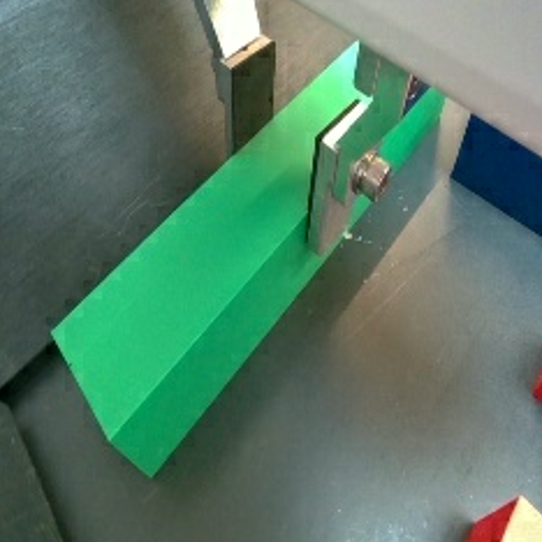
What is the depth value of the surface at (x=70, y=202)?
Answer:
Roughly 5.9 inches from the viewpoint.
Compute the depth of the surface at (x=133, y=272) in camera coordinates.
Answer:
It's about 4.6 inches away.
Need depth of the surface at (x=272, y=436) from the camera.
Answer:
Close to 5.2 inches.
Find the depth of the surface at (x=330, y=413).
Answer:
Close to 5.3 inches.
